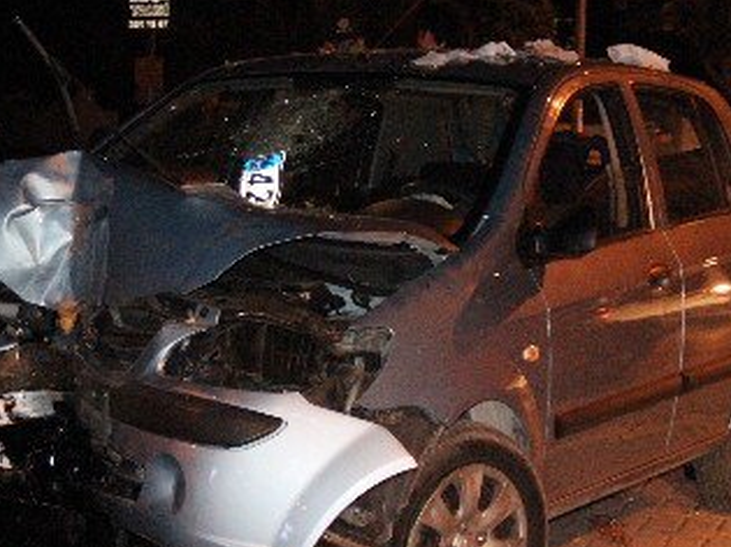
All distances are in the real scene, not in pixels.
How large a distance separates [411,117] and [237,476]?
2.36m

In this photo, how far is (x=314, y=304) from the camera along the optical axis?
629cm

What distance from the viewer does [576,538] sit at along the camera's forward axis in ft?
25.7

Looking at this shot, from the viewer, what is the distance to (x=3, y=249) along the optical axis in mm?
6619

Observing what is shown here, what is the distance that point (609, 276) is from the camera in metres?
7.05

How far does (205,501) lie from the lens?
580 cm

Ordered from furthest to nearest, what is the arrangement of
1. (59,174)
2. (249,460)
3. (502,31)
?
(502,31)
(59,174)
(249,460)

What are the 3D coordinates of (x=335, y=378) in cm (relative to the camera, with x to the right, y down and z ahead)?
(-9, 32, 595)

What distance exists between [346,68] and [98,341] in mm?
1641

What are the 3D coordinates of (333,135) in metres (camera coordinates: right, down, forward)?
(-0.13, -0.54, 7.73)

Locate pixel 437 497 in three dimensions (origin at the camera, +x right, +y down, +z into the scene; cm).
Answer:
(22, 68, 607)

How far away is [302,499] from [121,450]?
732 millimetres

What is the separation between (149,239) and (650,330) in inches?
77.4

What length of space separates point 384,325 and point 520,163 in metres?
1.09

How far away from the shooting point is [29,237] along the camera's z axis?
6626mm

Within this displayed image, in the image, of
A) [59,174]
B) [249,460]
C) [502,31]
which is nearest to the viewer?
[249,460]

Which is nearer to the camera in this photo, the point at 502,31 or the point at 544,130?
the point at 544,130

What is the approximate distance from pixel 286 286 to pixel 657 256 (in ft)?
5.48

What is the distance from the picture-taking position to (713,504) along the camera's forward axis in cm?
832

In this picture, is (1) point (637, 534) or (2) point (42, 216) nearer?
(2) point (42, 216)

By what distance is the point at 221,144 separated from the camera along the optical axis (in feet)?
25.2

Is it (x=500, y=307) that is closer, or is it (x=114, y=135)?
(x=500, y=307)

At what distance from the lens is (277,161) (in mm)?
7609
